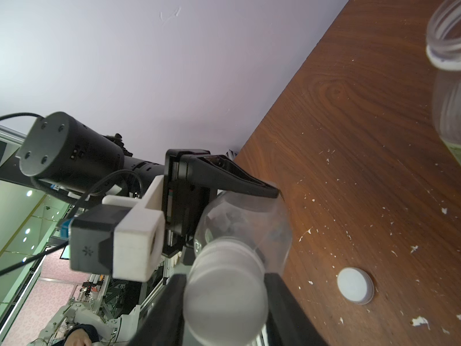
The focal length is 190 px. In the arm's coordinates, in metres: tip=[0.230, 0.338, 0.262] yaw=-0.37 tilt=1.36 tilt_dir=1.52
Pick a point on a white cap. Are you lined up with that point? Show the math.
White cap: at (225, 308)
Going straight down, the gripper lands at: (416, 324)
Error right in the picture: about 0.015 m (as if seen from straight overhead; perspective puts the point's pixel left of the landing spot)
Error up in the picture: about -0.011 m (as if seen from straight overhead; perspective puts the point's pixel above the landing spot)
Picture right, in the arm's axes = (cos(yaw), sin(yaw)) = (cos(-0.37), sin(-0.37)) = (0.932, -0.362)
Picture up, in the arm's axes = (-sin(yaw), cos(yaw)) = (0.362, 0.932)
Move = error right * picture right + error up * picture up = 0.015 * (0.932, -0.362) + (-0.011) * (0.362, 0.932) = (0.010, -0.016) m
Goal = tip + move = (0.230, 0.338) + (0.010, -0.016) = (0.240, 0.322) m
Distance to move = sqrt(0.010^2 + (-0.016)^2) = 0.019 m
Lined up (within 0.02 m)? 0.019 < 0.02, so yes
